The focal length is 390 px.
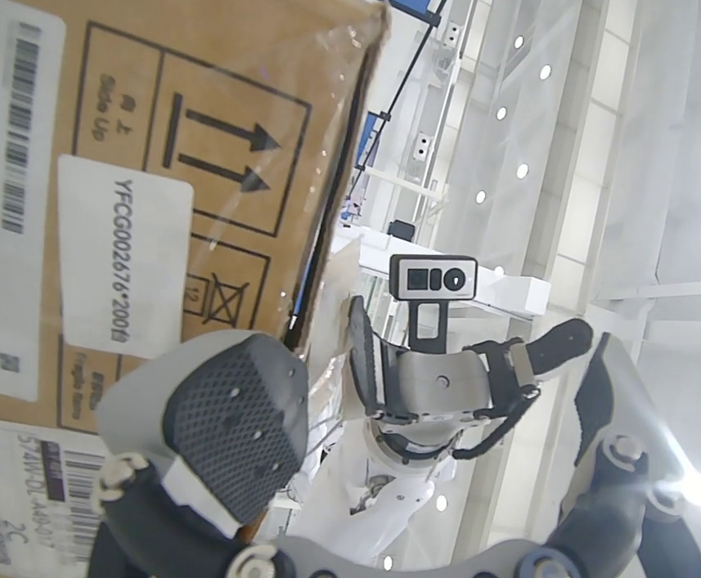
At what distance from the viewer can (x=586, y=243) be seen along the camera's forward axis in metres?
4.944

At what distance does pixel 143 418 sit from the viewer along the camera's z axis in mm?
86

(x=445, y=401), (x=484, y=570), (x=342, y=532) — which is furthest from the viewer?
(x=342, y=532)

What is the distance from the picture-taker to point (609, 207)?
15.925 ft

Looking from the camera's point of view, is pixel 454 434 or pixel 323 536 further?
pixel 323 536

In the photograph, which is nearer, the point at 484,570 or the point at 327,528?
the point at 484,570

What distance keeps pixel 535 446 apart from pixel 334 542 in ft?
18.345

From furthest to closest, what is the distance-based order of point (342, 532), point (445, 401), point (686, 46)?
point (686, 46) → point (342, 532) → point (445, 401)

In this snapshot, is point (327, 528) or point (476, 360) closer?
point (476, 360)

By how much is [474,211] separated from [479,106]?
1727 mm

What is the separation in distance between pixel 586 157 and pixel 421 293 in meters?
5.770

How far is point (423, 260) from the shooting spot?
0.292m

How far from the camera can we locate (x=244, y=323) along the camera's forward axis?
0.124 m

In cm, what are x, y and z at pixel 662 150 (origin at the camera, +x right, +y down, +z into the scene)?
(371.0, -169.4, 423.7)

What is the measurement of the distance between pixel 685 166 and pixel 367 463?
542.0 cm

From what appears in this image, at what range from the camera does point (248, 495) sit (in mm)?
104

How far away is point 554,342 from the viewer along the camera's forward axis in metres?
0.195

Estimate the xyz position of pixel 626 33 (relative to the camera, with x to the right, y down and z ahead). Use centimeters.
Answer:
(364.8, -346.1, 480.0)

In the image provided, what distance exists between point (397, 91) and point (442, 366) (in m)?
3.778

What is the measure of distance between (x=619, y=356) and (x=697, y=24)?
635.6 cm

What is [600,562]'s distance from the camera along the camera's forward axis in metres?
0.052

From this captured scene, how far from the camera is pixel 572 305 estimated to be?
498.4cm

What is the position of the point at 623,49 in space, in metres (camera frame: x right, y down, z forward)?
(3.603, -3.234, 4.814)
